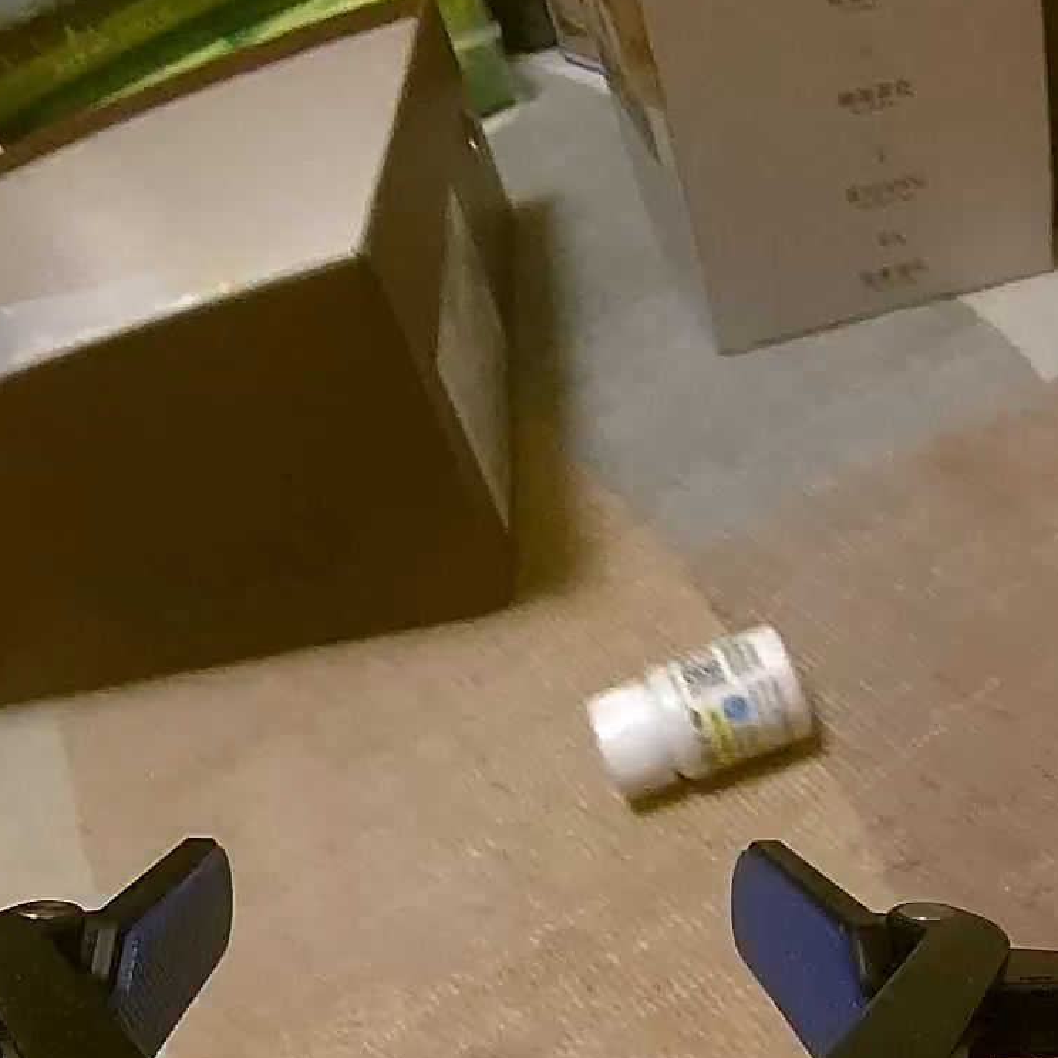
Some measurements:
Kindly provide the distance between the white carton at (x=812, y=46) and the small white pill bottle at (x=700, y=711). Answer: 20.1 centimetres
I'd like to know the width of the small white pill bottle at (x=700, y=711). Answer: It measures about 3.0 centimetres.
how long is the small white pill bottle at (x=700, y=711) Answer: Maybe 4.9 centimetres.
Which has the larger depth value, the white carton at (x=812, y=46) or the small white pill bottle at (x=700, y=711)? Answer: The white carton sits farther back.
